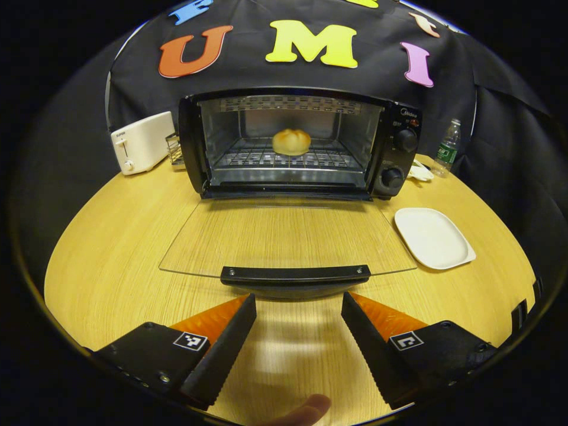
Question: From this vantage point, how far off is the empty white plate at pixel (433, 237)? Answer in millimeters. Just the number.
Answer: 214

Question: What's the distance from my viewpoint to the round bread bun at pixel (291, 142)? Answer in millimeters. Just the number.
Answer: 281

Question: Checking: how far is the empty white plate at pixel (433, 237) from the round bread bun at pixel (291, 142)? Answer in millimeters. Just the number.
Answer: 278

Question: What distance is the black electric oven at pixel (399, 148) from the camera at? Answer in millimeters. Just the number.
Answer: 201

